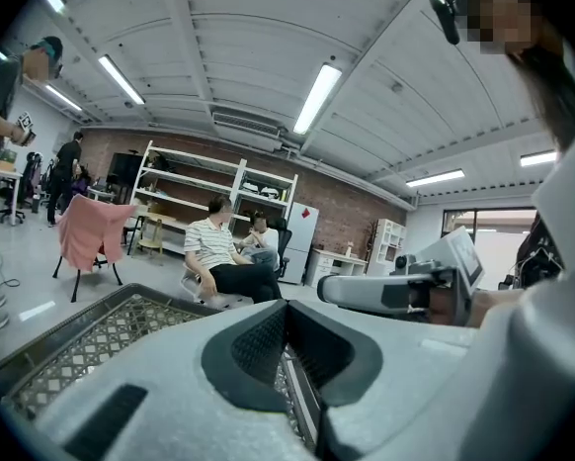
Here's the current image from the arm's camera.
How much distance lies between the point at 273,235 and the point at 163,283, point to point, in cm? Say it as you would aloud. Answer: One hundred fifty-nine centimetres.
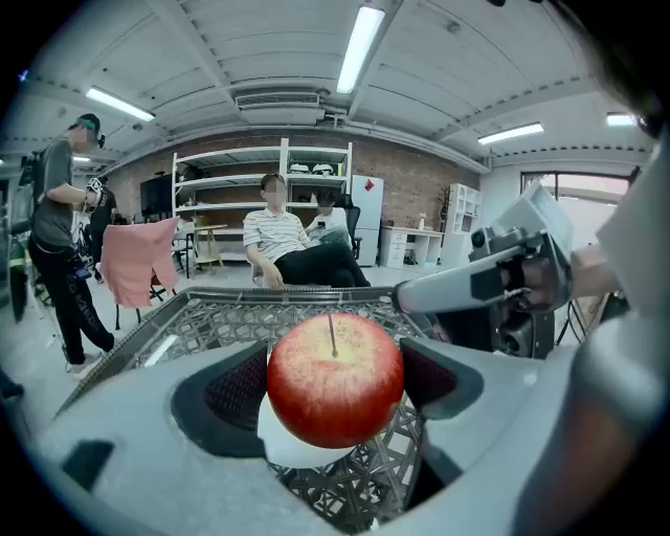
How much distance lies between the point at 354,180 and the apple at pixel 335,380, point to point, in cm? Say it as you would aloud. Answer: Two hundred seventy-four centimetres.
